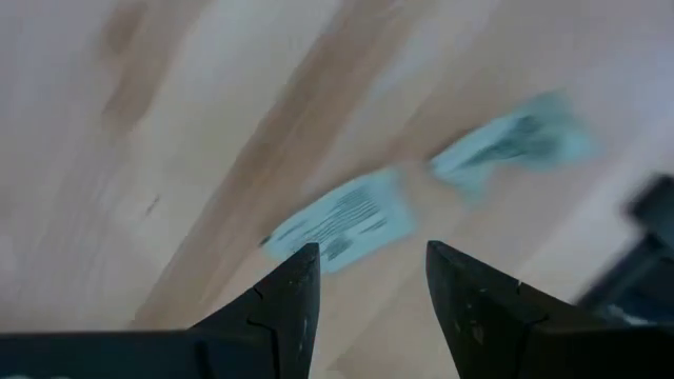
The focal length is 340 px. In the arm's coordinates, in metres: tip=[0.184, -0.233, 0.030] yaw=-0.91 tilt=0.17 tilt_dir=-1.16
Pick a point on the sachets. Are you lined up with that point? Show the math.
Sachets: pixel (342, 219)
Where the gripper would land: (345, 196)
Error right in the picture ~ -0.001 m
Error up in the picture ~ -0.012 m
Picture right, in the arm's axes = (cos(yaw), sin(yaw)) = (cos(-0.91), sin(-0.91)) = (0.614, -0.790)
Picture up, in the arm's axes = (-sin(yaw), cos(yaw)) = (0.790, 0.614)
Move = error right * picture right + error up * picture up = -0.001 * (0.614, -0.790) + (-0.012) * (0.790, 0.614) = (-0.010, -0.007) m
Target = tip + move = (0.184, -0.233) + (-0.010, -0.007) = (0.174, -0.240) m
Length of the move = sqrt((-0.010)**2 + (-0.007)**2) = 0.012 m
Lined up (within 0.02 m)? 0.012 < 0.02, so yes
